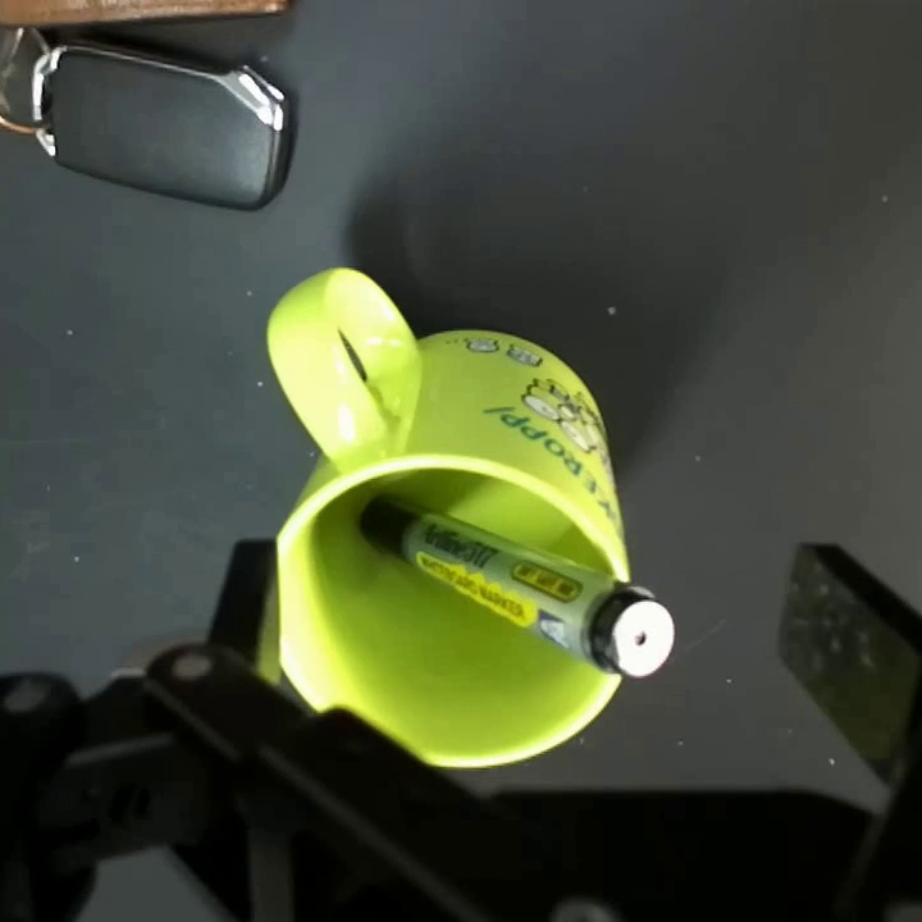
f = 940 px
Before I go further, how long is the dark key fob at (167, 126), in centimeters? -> 7.4 cm
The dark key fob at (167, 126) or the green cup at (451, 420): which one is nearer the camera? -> The green cup
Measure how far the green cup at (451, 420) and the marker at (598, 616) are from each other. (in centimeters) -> 5.5 cm
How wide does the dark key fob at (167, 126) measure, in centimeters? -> 3.6 cm
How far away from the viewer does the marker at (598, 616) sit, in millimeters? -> 189 mm
